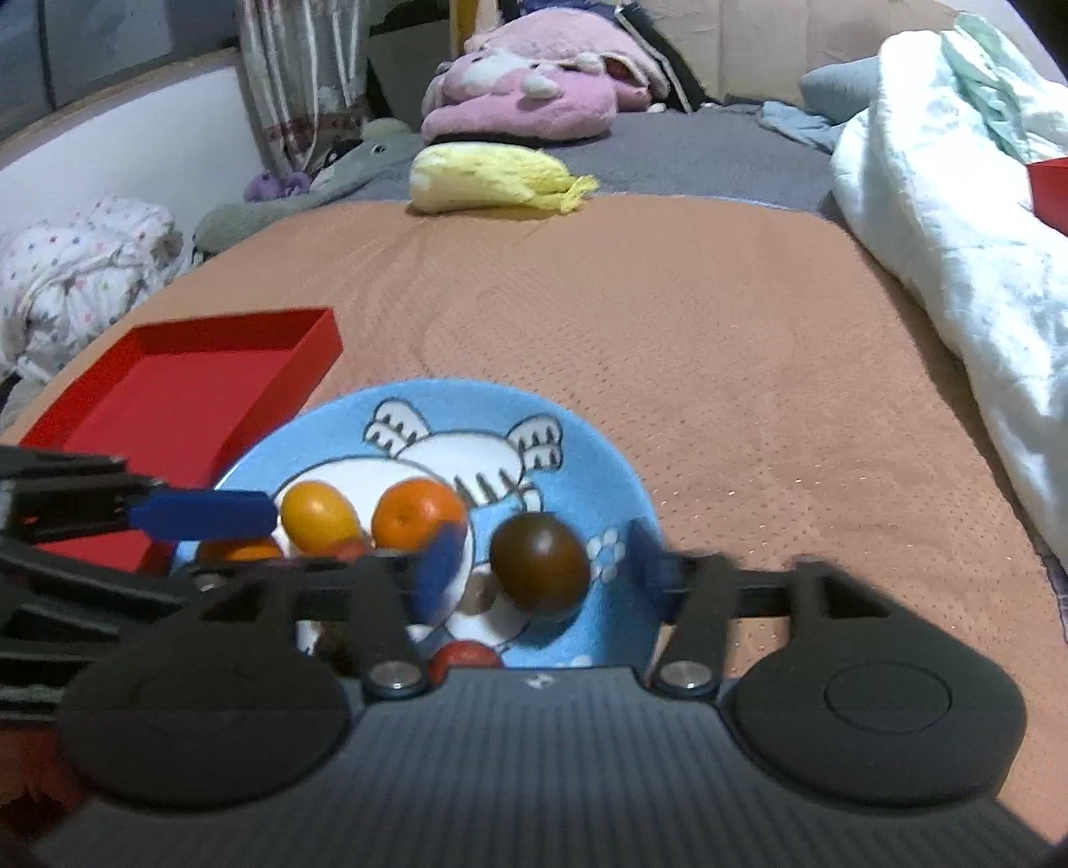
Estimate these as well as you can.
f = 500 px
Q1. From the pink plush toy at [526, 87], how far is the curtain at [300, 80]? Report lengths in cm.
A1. 101.5 cm

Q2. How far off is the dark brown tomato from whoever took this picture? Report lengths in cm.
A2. 13.7 cm

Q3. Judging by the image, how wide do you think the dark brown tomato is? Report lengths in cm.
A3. 2.9 cm

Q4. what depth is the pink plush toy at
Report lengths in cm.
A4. 69.5 cm

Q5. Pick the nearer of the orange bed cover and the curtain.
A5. The orange bed cover

